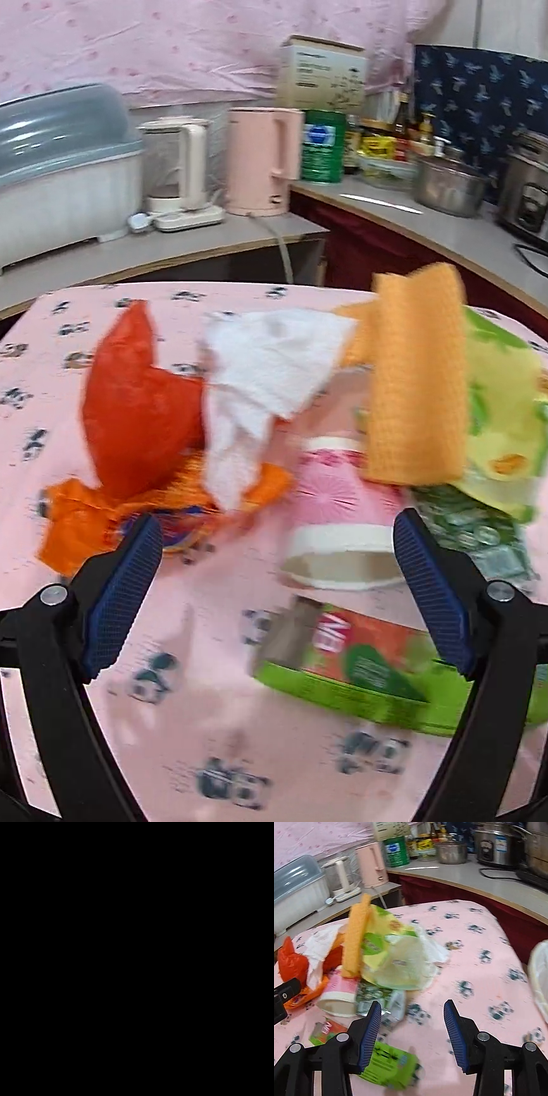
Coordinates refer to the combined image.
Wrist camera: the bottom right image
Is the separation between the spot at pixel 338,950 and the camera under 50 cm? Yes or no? Yes.
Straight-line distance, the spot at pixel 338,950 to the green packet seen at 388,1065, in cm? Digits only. 23.3
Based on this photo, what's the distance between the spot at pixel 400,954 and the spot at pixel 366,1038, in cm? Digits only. 14.1
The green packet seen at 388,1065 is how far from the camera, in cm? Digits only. 16.3
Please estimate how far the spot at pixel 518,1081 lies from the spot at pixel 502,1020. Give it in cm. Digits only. 16.6
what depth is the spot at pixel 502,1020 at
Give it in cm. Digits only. 19.2
